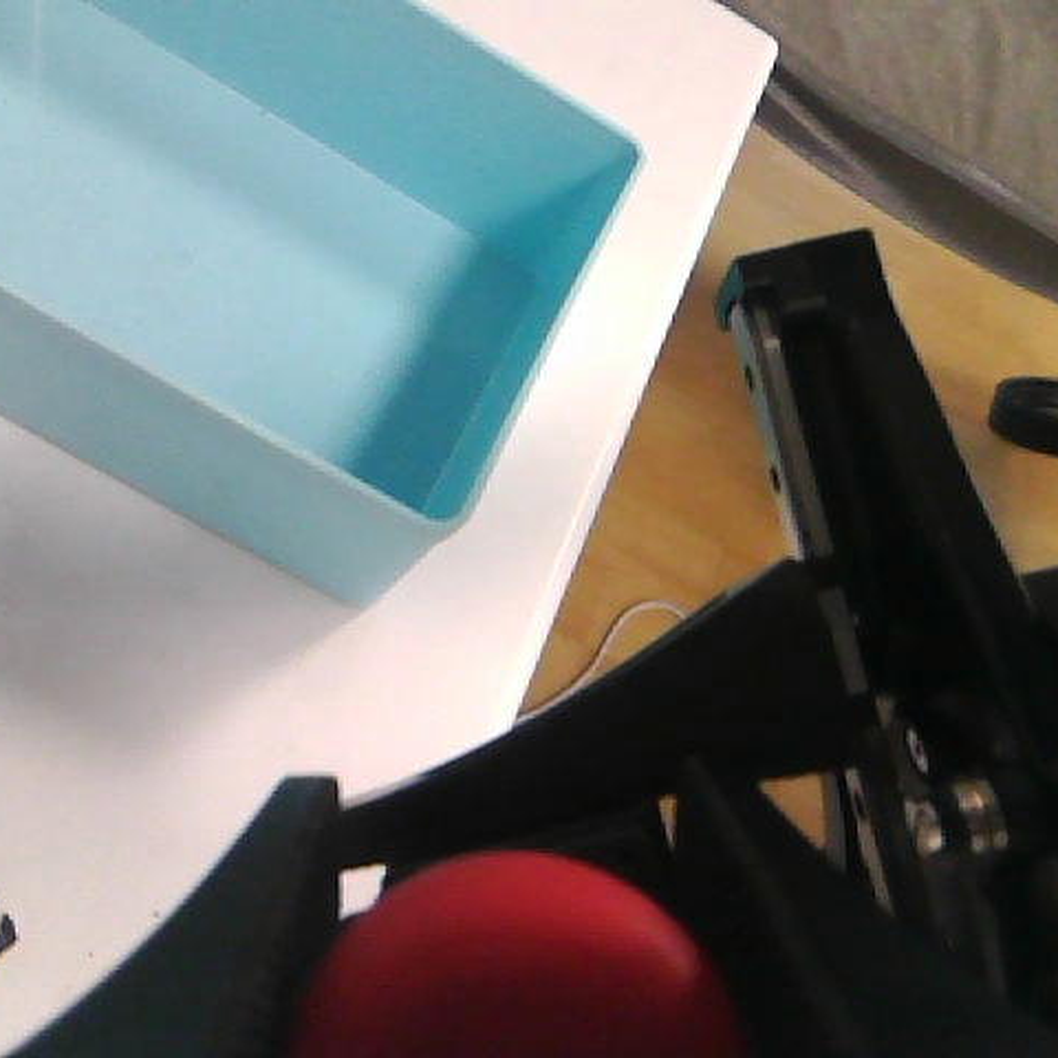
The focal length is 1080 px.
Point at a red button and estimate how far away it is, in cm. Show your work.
Position in the image: (519, 966)
Endpoints: (329, 954), (702, 954)
Apparent span = 702 - 329 = 373 px
Actual span ≈ 2.8 cm
Depth = focal length * actual span / apparent span = 1080 * 2.8 / 373 = 8.1 cm
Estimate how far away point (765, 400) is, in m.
0.15
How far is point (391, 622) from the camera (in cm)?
45.9
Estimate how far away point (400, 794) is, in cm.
14.4
